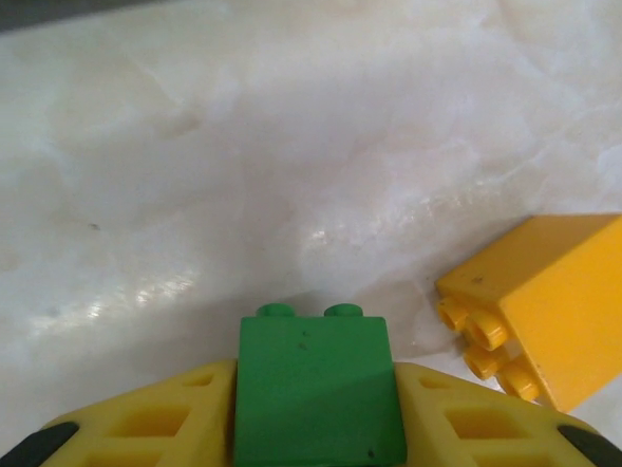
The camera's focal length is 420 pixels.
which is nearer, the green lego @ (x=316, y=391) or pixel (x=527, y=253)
the green lego @ (x=316, y=391)

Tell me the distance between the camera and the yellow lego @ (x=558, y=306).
9.2 cm

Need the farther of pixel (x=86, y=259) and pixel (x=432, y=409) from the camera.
pixel (x=86, y=259)

